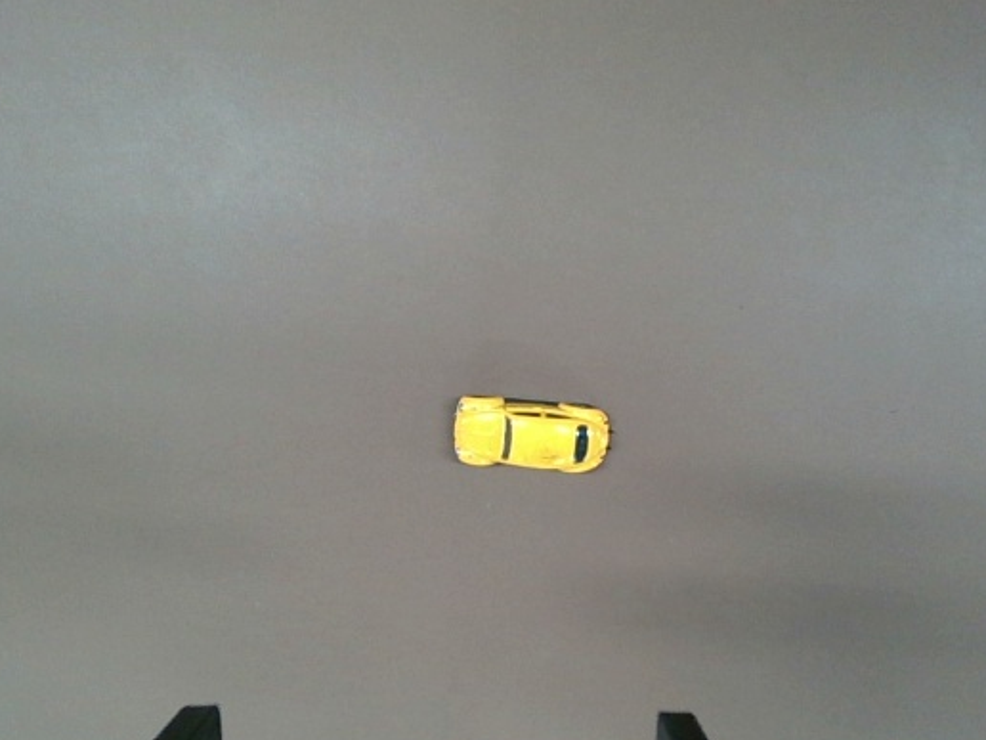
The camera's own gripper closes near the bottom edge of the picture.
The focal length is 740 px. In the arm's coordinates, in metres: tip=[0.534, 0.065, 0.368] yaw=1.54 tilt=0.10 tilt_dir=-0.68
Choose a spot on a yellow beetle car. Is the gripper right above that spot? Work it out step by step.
Yellow beetle car: pixel (499, 431)
Where the gripper would land: (504, 447)
Offset right in the image ~ -0.003 m
Offset up in the image ~ 0.011 m
Image right, in the arm's axes = (cos(yaw), sin(yaw)) = (cos(1.54), sin(1.54)) = (0.031, 1.000)
Image up, in the arm's axes = (-sin(yaw), cos(yaw)) = (-1.000, 0.031)
Move = offset right * image right + offset up * image up = -0.003 * (0.031, 1.000) + 0.011 * (-1.000, 0.031) = (-0.011, -0.003) m
Target = tip + move = (0.534, 0.065) + (-0.011, -0.003) = (0.523, 0.062) m
Distance to move = sqrt((-0.011)**2 + (-0.003)**2) = 0.011 m
Lined up (within 0.02 m)? 0.011 < 0.02, so yes
